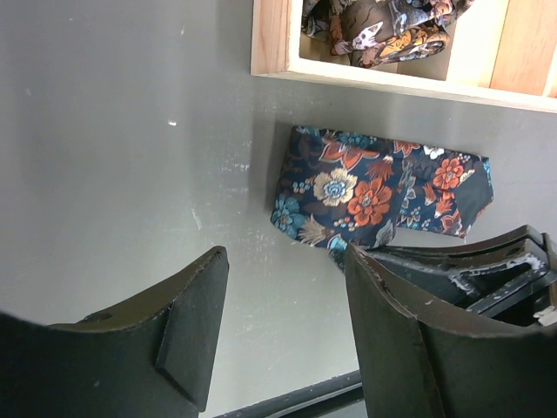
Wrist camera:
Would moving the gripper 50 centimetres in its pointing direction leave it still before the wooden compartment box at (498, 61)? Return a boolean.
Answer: false
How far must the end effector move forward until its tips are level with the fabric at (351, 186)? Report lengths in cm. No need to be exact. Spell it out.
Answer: six centimetres
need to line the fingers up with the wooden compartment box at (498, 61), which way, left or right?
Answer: right
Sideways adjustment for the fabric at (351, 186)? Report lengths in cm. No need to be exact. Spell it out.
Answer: right four centimetres
